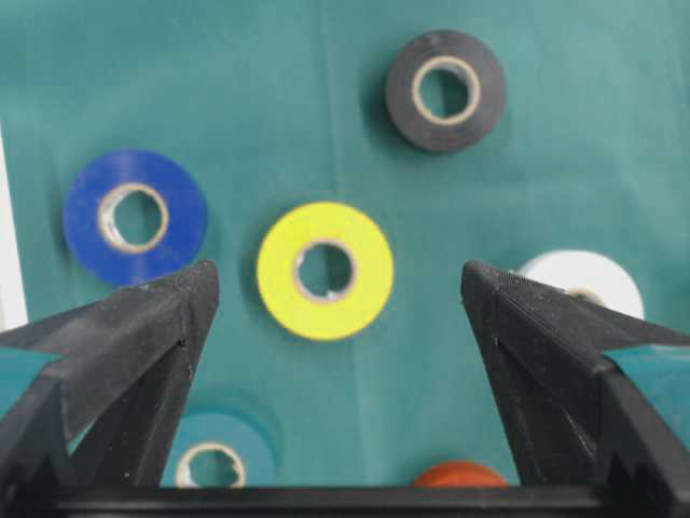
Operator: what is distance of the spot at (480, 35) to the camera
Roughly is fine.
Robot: 0.40 m
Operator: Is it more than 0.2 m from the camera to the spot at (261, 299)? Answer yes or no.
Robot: Yes
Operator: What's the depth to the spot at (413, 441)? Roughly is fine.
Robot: 0.41 m
